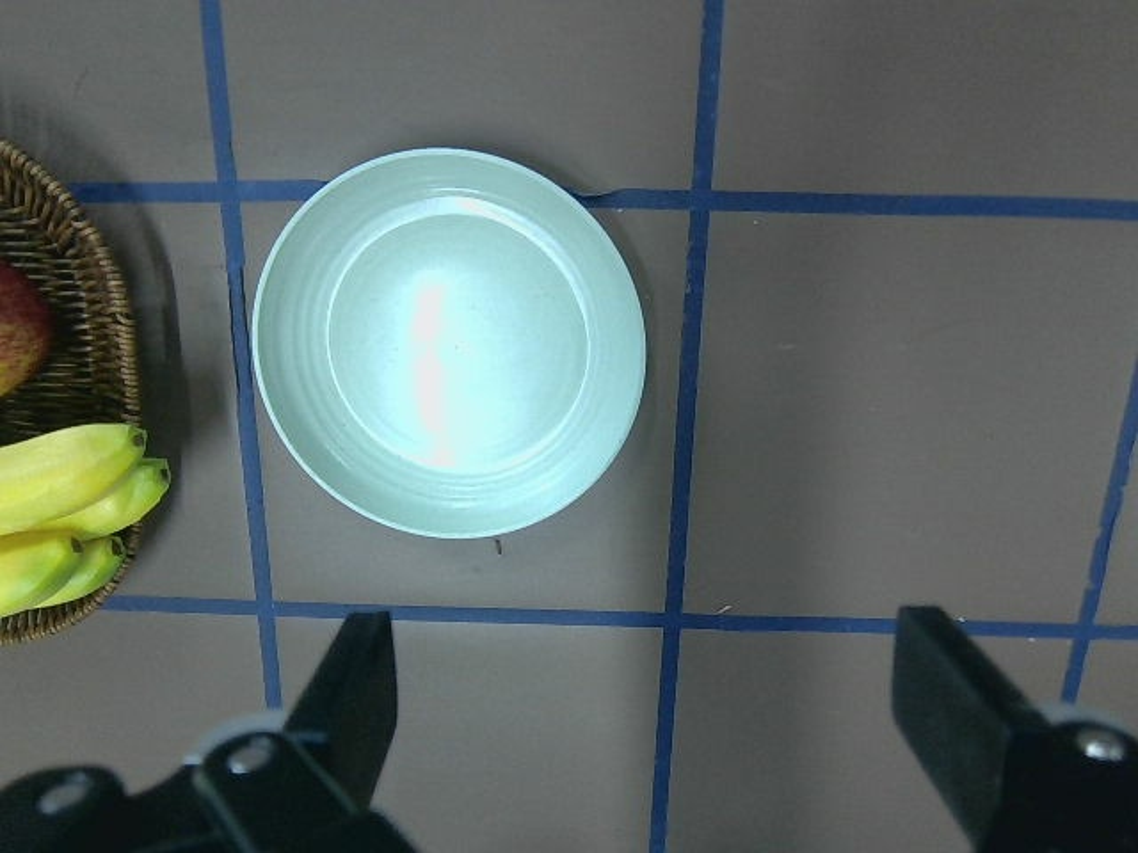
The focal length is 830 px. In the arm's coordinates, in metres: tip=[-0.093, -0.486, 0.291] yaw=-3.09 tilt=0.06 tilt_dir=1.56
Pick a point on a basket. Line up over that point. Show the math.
Basket: pixel (95, 302)
Going straight down, the gripper lands at: (619, 359)
Gap right in the picture ≈ -0.268 m
Gap up in the picture ≈ 0.033 m
Picture right, in the arm's axes = (cos(yaw), sin(yaw)) = (cos(-3.09), sin(-3.09)) = (-0.999, -0.052)
Picture up, in the arm's axes = (-sin(yaw), cos(yaw)) = (0.052, -0.999)
Move = gap right × picture right + gap up × picture up = -0.268 × (-0.999, -0.052) + 0.033 × (0.052, -0.999) = (0.269, -0.019) m
Goal = tip + move = (-0.093, -0.486) + (0.269, -0.019) = (0.176, -0.505) m
Length of the move = √(0.269² + (-0.019)²) = 0.270 m
Already lined up (within 0.02 m)? 0.270 ≥ 0.02, so no
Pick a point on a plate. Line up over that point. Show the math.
Plate: pixel (448, 343)
Going straight down, the gripper lands at: (619, 359)
Gap right in the picture ≈ -0.088 m
Gap up in the picture ≈ 0.008 m
Picture right, in the arm's axes = (cos(yaw), sin(yaw)) = (cos(-3.09), sin(-3.09)) = (-0.999, -0.052)
Picture up, in the arm's axes = (-sin(yaw), cos(yaw)) = (0.052, -0.999)
Move = gap right × picture right + gap up × picture up = -0.088 × (-0.999, -0.052) + 0.008 × (0.052, -0.999) = (0.088, -0.003) m
Goal = tip + move = (-0.093, -0.486) + (0.088, -0.003) = (-0.005, -0.489) m
Length of the move = √(0.088² + (-0.003)²) = 0.088 m
Already lined up (within 0.02 m)? 0.088 ≥ 0.02, so no
